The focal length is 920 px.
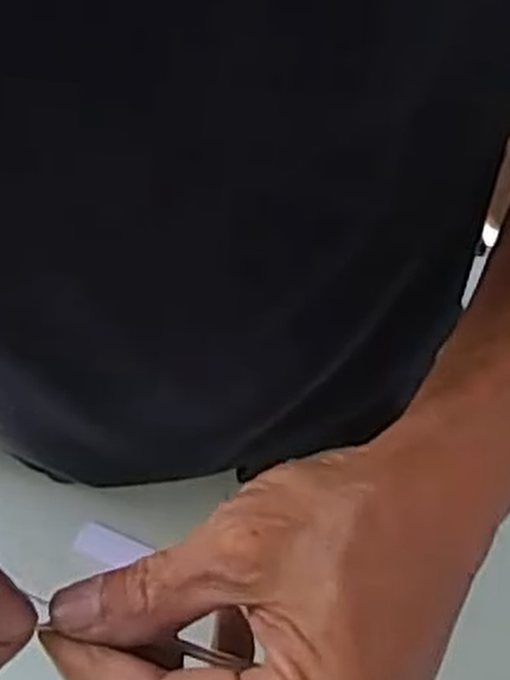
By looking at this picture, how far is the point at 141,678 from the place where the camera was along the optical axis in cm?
24.0

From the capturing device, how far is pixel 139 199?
27.2cm

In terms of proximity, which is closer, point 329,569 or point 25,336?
point 329,569

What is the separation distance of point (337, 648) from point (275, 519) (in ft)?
0.118

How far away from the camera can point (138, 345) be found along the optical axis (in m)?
0.323

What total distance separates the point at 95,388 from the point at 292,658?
0.461 ft

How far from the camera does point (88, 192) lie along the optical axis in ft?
0.871

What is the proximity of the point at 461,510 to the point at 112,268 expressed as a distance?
13.0 cm

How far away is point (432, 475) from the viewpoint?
0.247 m

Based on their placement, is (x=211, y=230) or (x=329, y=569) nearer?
(x=329, y=569)

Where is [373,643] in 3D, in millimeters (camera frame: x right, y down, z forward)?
(29, 75, 227)

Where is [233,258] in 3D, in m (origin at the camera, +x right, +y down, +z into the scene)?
(-0.008, -0.027, 0.302)

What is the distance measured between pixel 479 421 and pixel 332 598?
65 mm

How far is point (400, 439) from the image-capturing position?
259 mm

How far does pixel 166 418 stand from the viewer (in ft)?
1.169

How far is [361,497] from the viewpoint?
24.2 centimetres

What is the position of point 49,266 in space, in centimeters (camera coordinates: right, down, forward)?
(-6.6, -2.3, 28.7)

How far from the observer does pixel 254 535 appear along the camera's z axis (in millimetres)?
240

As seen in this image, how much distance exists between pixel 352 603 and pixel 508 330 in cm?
10.3
